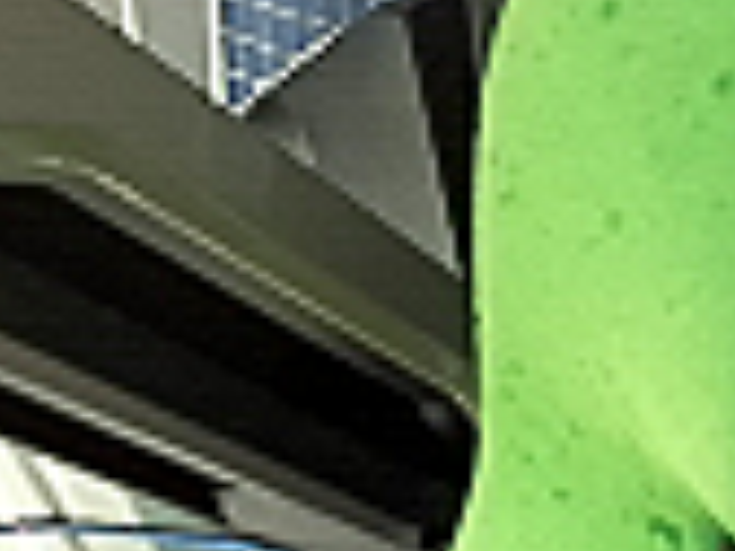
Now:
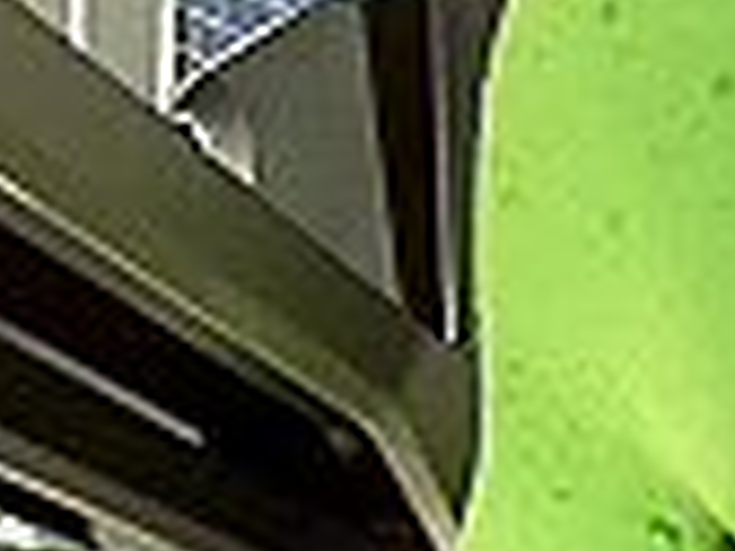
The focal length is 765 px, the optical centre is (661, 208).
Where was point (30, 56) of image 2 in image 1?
[148, 87]
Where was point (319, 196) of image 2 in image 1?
[380, 200]
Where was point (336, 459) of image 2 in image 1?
[431, 431]
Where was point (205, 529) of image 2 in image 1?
[328, 490]
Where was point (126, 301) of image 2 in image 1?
[241, 297]
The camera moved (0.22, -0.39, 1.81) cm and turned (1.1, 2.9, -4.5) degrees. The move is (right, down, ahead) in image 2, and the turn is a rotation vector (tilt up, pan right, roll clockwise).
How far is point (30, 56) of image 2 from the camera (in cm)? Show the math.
In image 1: (148, 87)
Lens distortion: small
With the camera's turn undone = (148, 87) rotated by (-1.1, -2.9, 4.5) degrees = (103, 55)
Disparity in x = 103 - 30 = 73 px
Pixels from centre = 103 - 661 = -558 px
Depth = (focal length * move right - pixels from centre * move ahead) / disparity = (765 * 0.22 - (-558) * 1.81) / 73 = (168.3 - (-1009.98)) / 73 = 1178.28 / 73 = 16.1 cm
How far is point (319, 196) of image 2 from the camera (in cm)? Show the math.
In image 1: (380, 200)
Lens distortion: small
With the camera's turn undone = (380, 200) rotated by (-1.1, -2.9, 4.5) degrees = (336, 191)
Disparity in x = 336 - 319 = 17 px
Pixels from centre = 336 - 661 = -325 px
Depth = (focal length * move right - pixels from centre * move ahead) / disparity = (765 * 0.22 - (-325) * 1.81) / 17 = (168.3 - (-588.25)) / 17 = 756.55 / 17 = 44.5 cm
